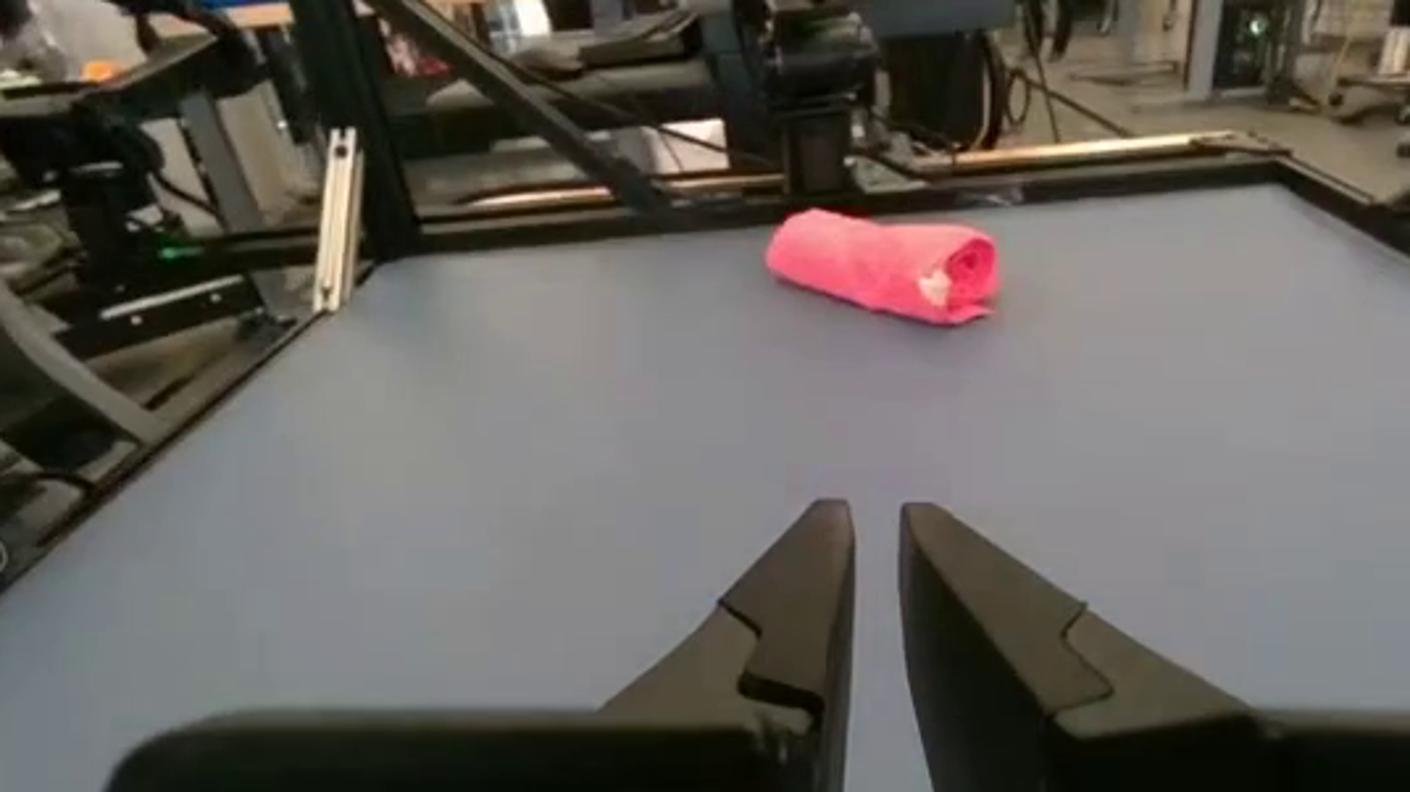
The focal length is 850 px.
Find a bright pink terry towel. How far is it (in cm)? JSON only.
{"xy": [916, 272], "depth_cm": 52.6}
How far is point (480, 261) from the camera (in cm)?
75.9
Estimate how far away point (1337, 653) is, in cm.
27.5
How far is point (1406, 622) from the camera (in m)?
0.28
